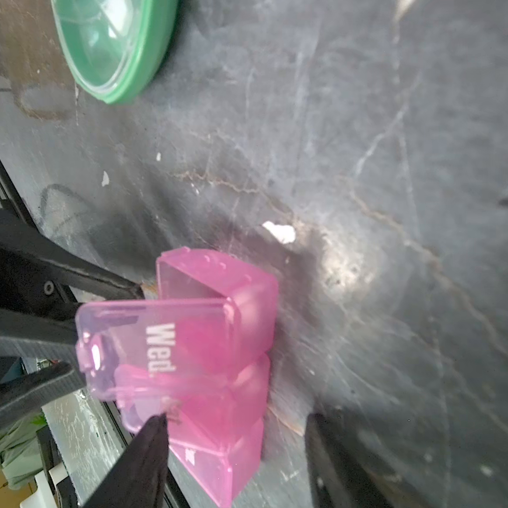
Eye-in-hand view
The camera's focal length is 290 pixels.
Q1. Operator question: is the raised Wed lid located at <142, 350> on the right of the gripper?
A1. no

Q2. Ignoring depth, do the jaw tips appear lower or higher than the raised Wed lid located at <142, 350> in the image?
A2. lower

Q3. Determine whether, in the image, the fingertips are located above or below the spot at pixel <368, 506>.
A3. above

